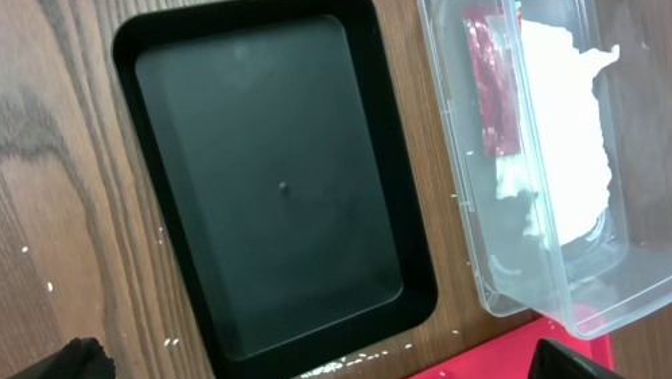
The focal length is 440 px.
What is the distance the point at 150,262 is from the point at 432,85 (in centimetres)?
28.0

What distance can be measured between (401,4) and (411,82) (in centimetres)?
6.7

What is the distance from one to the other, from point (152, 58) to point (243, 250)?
6.21 inches

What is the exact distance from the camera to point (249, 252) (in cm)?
34.6

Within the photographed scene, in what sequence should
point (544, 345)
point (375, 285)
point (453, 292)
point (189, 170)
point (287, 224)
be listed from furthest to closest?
point (453, 292) > point (375, 285) > point (287, 224) > point (189, 170) > point (544, 345)

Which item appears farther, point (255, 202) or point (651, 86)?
point (651, 86)

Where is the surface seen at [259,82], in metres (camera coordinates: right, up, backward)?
(-0.061, 0.083, -0.344)

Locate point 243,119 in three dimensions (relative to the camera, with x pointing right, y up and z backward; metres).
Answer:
(-0.073, 0.054, -0.341)

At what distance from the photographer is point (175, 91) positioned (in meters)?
0.32

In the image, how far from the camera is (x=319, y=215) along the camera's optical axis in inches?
14.37

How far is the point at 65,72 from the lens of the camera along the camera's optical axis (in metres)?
0.30

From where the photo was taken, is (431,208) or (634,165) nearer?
(431,208)

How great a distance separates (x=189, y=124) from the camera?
327 mm

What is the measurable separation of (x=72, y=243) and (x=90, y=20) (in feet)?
0.51

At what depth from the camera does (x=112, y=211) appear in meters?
0.31

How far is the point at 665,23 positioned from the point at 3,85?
514 millimetres

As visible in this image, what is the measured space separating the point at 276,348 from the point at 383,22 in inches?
11.40

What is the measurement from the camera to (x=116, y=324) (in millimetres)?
313

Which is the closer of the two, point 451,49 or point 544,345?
point 544,345

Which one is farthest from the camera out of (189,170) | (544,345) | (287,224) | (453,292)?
(453,292)

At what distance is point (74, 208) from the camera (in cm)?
30.2

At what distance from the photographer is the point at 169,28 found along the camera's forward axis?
0.30 metres

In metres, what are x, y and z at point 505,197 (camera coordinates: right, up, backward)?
(0.158, -0.008, -0.414)
